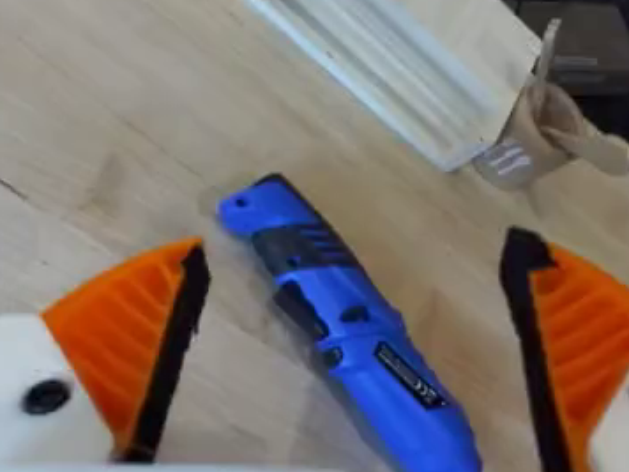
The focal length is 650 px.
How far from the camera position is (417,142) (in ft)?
1.479

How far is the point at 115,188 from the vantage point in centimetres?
35.0

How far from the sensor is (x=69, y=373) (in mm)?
122

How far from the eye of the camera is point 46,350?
12.8cm

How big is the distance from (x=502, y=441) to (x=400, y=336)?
12.3 centimetres

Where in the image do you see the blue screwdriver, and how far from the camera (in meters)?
(347, 333), 0.339 meters

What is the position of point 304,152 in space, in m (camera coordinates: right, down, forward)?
(-0.006, -0.053, 0.412)

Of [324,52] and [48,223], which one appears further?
[324,52]

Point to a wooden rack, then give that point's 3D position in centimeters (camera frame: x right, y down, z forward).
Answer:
(380, 39), at (4.4, -13.1, 42.6)

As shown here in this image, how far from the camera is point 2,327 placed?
0.133 meters

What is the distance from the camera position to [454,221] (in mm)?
452

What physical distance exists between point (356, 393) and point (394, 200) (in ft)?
0.467

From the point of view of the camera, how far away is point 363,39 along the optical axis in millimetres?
429

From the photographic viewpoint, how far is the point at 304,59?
43.6 centimetres

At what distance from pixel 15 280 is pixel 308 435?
0.559 feet

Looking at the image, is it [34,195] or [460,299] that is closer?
[34,195]

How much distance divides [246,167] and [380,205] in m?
0.095

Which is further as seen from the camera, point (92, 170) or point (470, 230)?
point (470, 230)

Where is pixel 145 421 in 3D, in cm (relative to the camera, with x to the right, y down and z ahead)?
(-3.2, 3.5, 12.3)
